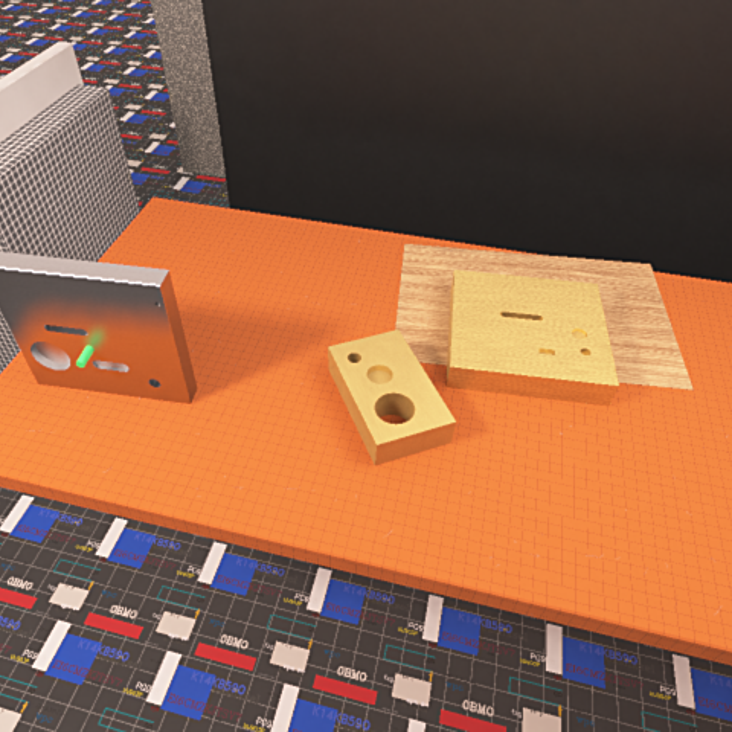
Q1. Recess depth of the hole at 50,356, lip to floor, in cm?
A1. ~1.0 centimeters

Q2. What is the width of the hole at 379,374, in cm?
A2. ~3.0 centimeters

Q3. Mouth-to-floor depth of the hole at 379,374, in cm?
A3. ~1.0 centimeters

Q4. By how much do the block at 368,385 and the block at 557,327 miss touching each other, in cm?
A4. ~3.2 centimeters

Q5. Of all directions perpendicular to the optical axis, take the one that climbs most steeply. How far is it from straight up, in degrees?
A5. ~46 degrees

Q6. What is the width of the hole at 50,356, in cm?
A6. ~4.5 centimeters

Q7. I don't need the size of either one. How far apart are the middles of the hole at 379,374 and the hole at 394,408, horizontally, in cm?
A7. ~5.2 centimeters

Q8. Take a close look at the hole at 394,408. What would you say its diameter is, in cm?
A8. ~4.4 centimeters

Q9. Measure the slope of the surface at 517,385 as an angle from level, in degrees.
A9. ~90 degrees

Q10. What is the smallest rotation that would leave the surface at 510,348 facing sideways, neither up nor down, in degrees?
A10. ~90 degrees

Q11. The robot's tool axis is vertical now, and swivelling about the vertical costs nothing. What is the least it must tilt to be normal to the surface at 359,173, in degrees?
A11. ~90 degrees

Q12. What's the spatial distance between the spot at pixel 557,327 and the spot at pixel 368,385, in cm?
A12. ~25.5 centimeters

